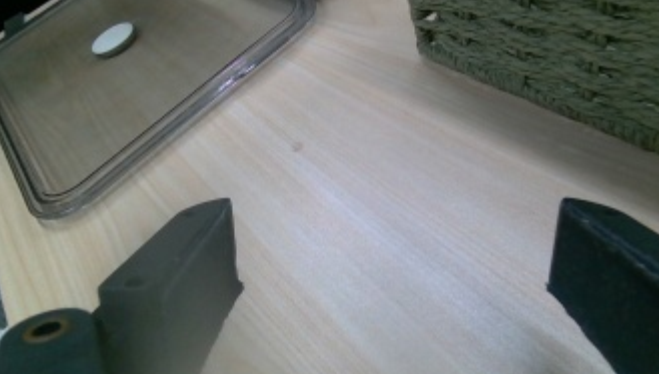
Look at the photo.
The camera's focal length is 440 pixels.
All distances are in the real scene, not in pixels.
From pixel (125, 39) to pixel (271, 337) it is 10.7 inches.
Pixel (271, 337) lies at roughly 6.2 inches from the camera.
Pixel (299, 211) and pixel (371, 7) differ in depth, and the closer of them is pixel (299, 211).
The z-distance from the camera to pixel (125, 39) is 13.1 inches.
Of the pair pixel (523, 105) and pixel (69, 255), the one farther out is pixel (69, 255).
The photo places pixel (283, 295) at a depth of 6.5 inches.
